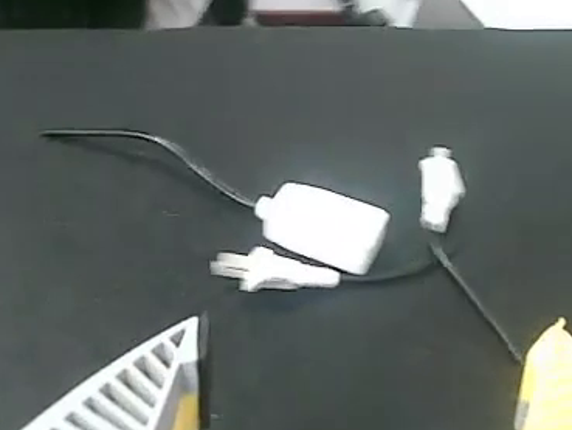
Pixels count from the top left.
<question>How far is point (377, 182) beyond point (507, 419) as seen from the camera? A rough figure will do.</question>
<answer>Point (377, 182) sits 4 inches further back.</answer>
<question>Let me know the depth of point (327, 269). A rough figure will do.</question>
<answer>About 13 inches.</answer>
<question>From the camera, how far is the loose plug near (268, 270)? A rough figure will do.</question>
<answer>Approximately 12 inches.</answer>
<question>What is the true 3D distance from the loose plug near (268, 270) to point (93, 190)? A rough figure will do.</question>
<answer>The distance is about 4 inches.</answer>
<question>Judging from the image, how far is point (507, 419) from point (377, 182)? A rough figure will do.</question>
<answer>The distance is about 5 inches.</answer>
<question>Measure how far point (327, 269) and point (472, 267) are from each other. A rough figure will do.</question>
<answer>Around 3 inches.</answer>
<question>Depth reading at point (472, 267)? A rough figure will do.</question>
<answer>The depth is 13 inches.</answer>
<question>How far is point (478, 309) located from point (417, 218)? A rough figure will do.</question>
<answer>I get 2 inches.</answer>
